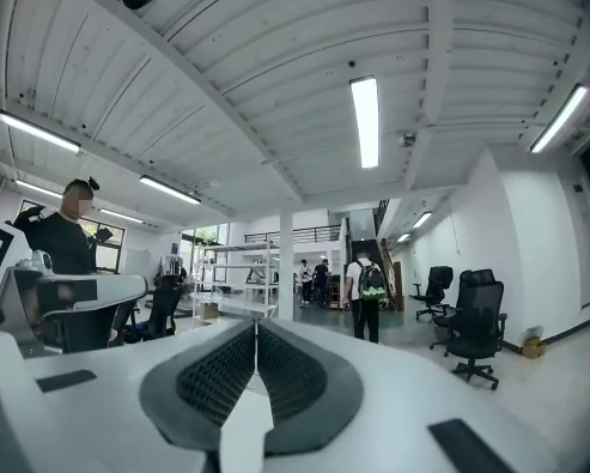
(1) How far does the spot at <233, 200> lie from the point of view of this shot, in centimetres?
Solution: The depth of the spot at <233, 200> is 380.4 centimetres.
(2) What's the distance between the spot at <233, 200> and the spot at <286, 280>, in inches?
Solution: Taking depth into account, the spot at <233, 200> and the spot at <286, 280> are 81.4 inches apart.
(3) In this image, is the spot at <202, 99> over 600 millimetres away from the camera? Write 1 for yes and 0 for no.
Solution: 1
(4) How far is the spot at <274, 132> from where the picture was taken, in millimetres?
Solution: The depth of the spot at <274, 132> is 2002 millimetres.
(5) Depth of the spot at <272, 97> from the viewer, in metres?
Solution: The spot at <272, 97> appears at a camera distance of 1.526 metres.
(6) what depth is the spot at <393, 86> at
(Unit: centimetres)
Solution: From the lens, the spot at <393, 86> is about 141.8 centimetres away.
